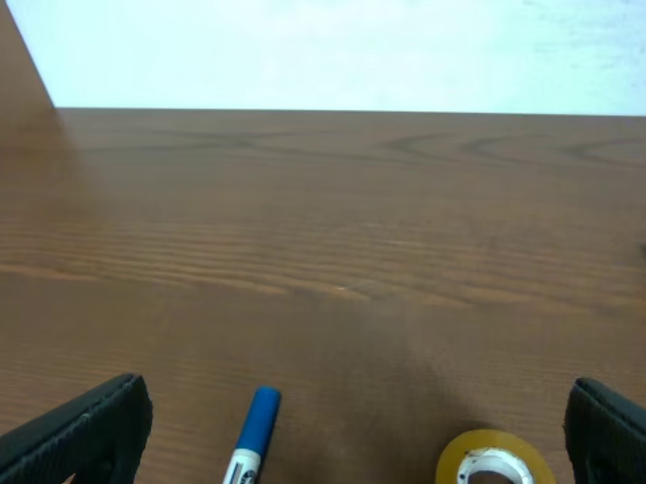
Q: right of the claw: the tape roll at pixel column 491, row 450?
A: yes
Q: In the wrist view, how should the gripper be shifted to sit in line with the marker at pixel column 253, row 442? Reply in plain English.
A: 5.1 cm to the left and 12.3 cm down in the tool frame.
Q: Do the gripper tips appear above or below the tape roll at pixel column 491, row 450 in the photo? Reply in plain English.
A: In the photo, the gripper tips are above the tape roll at pixel column 491, row 450.
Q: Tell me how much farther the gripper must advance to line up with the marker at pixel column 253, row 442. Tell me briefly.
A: Approximately 9.1 cm.
